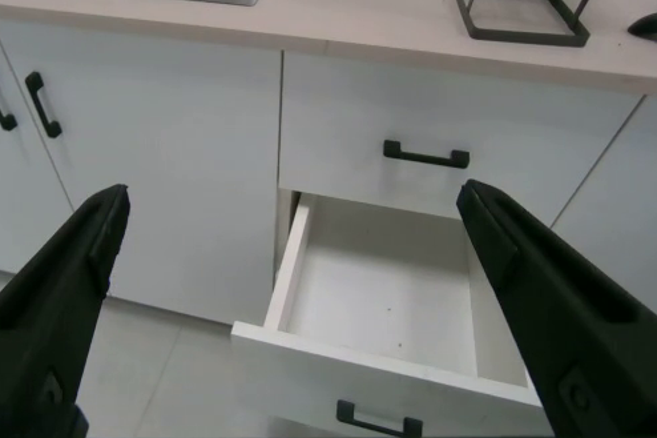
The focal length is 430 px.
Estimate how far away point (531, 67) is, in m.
0.42
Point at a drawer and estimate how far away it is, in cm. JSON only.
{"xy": [535, 131], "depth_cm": 48.2}
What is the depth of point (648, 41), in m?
0.46
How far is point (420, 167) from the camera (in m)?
0.55
